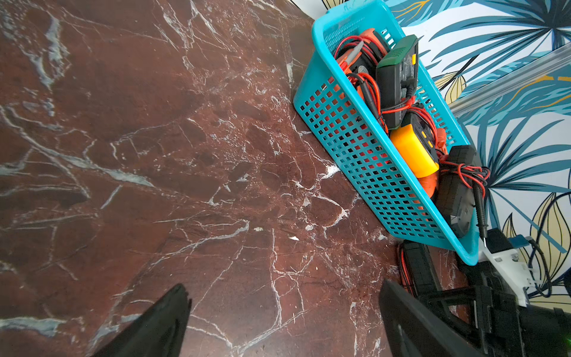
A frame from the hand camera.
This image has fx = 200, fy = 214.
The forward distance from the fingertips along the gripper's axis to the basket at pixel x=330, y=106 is 201 mm.
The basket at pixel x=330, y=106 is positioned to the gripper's right.
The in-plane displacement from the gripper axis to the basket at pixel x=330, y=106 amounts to 57 mm right and 49 mm up.
